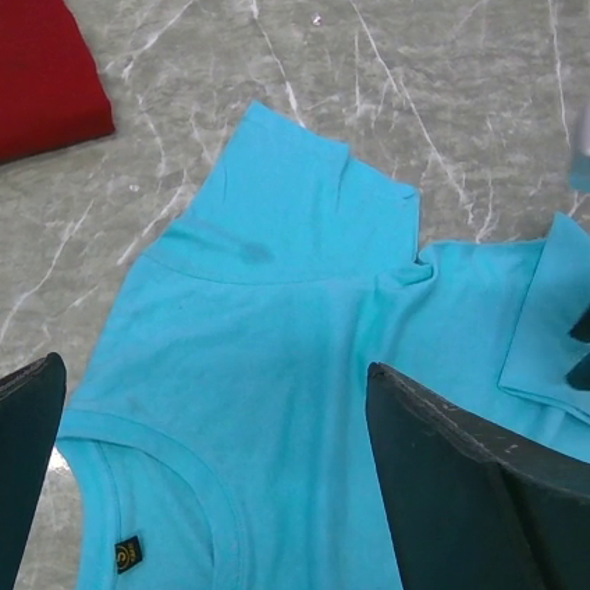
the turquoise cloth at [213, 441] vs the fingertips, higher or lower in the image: lower
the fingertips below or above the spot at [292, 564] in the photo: above
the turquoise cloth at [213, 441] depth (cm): 35.6
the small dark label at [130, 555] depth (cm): 32.0
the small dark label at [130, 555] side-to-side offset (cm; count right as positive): -5.6
